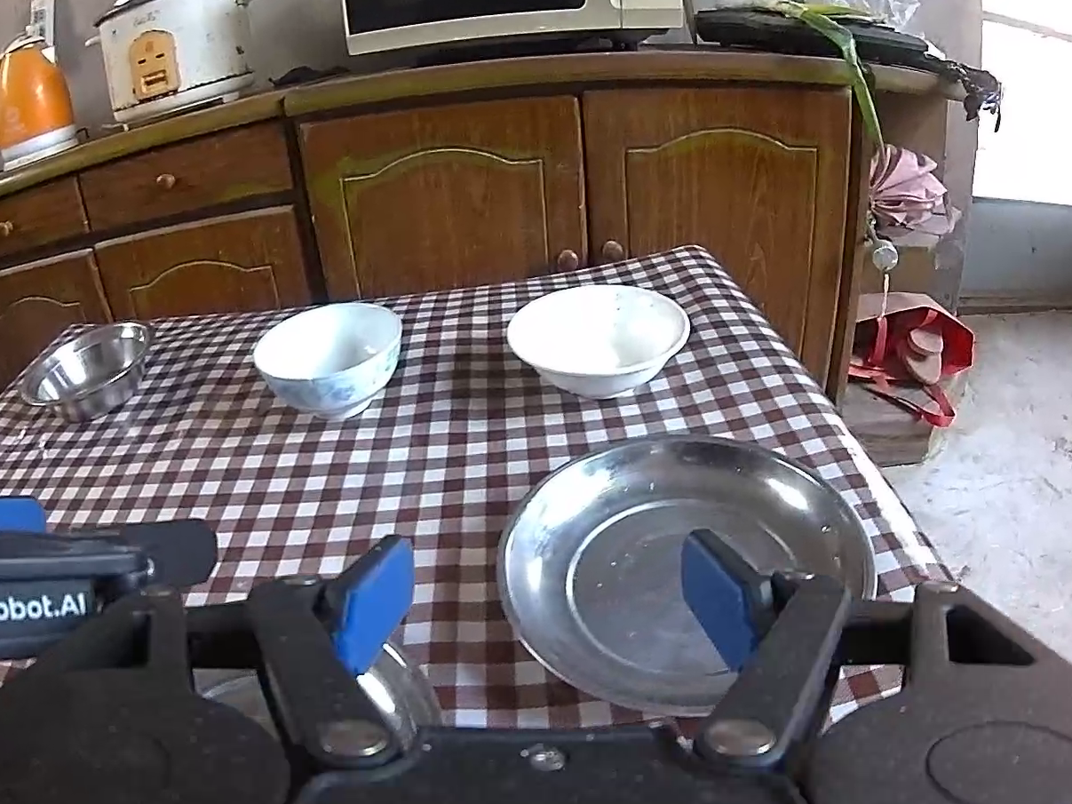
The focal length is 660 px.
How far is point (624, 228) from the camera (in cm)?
84.9
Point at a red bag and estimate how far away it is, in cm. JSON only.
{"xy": [910, 346], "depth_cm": 108.9}
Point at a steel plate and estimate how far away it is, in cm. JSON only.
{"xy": [590, 551], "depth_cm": 39.0}
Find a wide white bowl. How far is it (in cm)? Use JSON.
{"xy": [590, 338], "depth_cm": 59.5}
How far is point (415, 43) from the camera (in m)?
0.79
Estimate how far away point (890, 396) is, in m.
1.08
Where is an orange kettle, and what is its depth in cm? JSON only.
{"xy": [22, 106], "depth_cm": 80.9}
